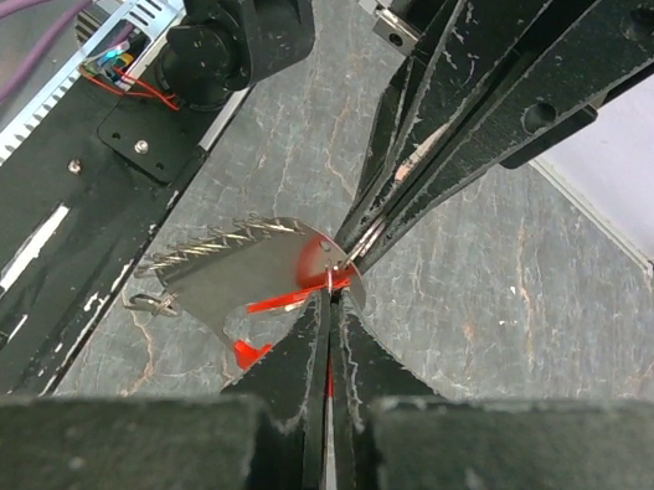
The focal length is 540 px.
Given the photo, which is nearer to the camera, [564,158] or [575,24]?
[575,24]

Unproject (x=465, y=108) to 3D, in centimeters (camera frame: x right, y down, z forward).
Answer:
(3.9, -3.8, 15.0)

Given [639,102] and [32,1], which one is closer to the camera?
[32,1]

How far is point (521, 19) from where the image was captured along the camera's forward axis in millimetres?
132

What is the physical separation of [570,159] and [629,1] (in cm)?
73.5

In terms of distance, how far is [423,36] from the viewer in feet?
0.599

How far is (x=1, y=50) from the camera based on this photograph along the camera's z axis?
40.0 cm

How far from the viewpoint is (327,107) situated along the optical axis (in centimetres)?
55.2

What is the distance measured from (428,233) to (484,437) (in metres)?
0.565

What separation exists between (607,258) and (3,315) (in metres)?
0.735

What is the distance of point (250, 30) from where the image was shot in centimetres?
34.9

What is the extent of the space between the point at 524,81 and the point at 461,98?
0.017m

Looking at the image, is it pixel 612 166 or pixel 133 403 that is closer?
pixel 133 403

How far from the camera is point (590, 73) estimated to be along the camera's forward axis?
0.439ft

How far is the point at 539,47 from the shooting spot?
0.137 metres

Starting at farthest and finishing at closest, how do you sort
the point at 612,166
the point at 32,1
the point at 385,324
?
the point at 612,166, the point at 385,324, the point at 32,1

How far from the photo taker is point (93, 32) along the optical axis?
0.441 metres

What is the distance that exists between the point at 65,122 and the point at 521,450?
1.464 ft

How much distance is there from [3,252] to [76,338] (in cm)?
7.7

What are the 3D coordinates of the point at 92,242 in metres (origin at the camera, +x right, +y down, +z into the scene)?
(-0.176, -0.002, 0.405)

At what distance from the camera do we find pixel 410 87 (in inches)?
7.51

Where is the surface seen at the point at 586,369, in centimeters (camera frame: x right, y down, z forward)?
(33.2, 15.9, 68.0)

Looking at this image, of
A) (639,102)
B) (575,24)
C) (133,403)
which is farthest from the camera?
(639,102)
